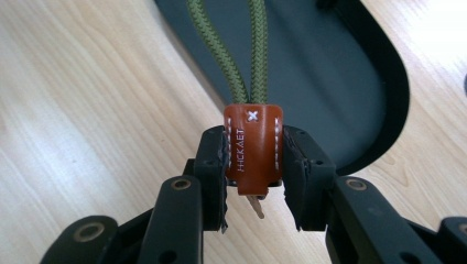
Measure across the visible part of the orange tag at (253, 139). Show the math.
Physical size: about 3.6 cm
Opposite edges: (253, 105), (253, 195)
Size in pixels = 195 - 105 = 90 px
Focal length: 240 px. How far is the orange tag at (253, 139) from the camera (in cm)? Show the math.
Depth = focal length * physical size / size in pixels = 240 * 3.6 / 90 = 9.6 cm
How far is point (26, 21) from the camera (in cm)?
23.5
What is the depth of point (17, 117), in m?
0.23
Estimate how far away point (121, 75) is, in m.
0.23
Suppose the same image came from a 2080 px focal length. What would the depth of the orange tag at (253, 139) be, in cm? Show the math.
Depth = focal length * physical size / size in pixels = 2080 * 3.6 / 90 = 83.2 cm
